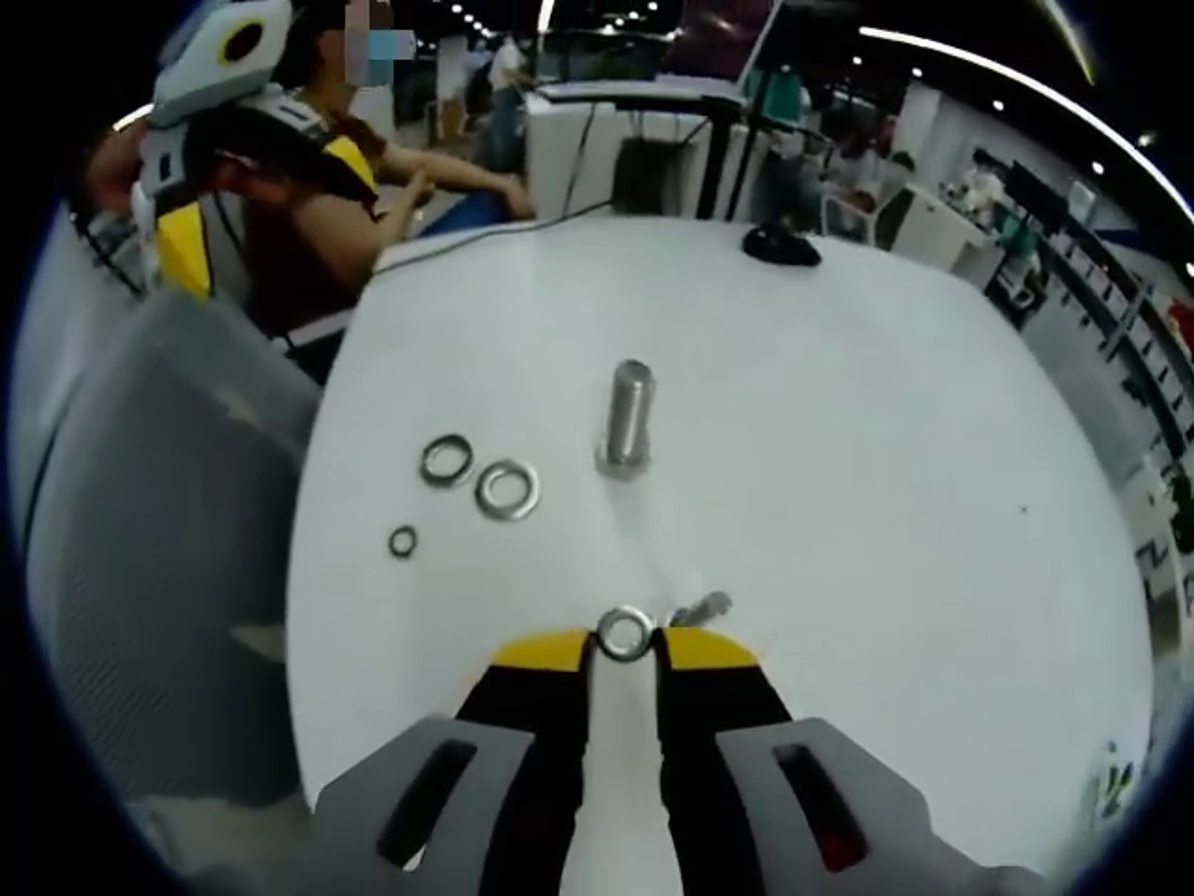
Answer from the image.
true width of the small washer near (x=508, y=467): 3.4 cm.
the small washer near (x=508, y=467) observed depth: 21.8 cm.
